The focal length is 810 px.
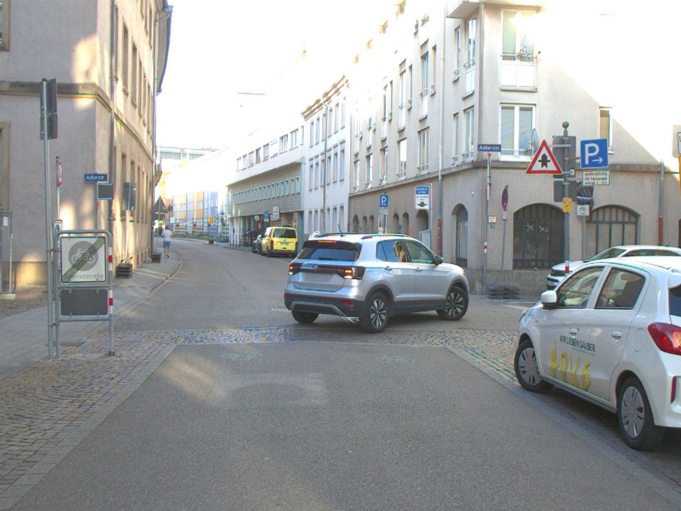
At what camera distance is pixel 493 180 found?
22.1 meters

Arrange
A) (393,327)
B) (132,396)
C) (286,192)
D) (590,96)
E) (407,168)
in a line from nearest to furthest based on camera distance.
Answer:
(132,396) → (393,327) → (590,96) → (407,168) → (286,192)

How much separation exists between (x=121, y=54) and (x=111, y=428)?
72.0ft

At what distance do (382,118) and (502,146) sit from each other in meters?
13.9

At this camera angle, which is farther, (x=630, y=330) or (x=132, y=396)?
(x=132, y=396)

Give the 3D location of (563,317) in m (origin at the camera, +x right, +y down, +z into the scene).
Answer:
(2.22, 0.59, 8.07)

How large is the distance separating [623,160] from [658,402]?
19.0 m

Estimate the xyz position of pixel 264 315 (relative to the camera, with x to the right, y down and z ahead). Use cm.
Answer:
(-144, 108, 1548)

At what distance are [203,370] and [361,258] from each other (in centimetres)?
461

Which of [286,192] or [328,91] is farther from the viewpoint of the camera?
[286,192]

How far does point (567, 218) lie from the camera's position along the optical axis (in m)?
23.9

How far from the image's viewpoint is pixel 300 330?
1337 cm

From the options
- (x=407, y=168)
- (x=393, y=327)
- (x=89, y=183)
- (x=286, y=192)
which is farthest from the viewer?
(x=286, y=192)

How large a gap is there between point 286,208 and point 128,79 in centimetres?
3609

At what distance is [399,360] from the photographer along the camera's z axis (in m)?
10.4

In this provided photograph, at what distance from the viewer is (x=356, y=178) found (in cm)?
4369

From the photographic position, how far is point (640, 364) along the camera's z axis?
6445mm

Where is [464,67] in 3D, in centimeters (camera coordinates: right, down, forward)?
(383, -553, 2492)

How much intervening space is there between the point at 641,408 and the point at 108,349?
756cm

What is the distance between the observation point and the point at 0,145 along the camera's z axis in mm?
21898

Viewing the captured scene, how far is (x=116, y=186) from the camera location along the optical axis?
26.1 meters

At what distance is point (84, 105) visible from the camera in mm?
21891

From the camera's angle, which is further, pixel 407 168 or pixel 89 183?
pixel 407 168
